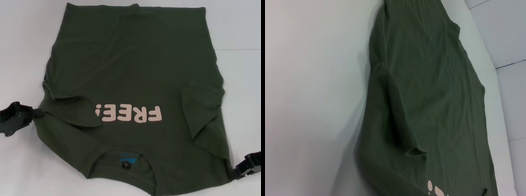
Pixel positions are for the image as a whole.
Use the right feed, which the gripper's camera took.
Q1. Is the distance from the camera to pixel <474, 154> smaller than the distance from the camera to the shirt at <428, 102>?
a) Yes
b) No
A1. b

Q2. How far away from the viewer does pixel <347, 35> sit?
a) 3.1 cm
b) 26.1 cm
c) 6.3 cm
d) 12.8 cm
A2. b

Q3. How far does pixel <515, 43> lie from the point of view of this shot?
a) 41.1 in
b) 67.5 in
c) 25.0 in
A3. a

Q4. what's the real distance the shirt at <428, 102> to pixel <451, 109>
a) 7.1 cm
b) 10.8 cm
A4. b

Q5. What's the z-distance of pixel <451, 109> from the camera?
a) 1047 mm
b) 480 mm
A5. b

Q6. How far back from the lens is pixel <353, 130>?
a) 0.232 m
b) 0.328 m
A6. a

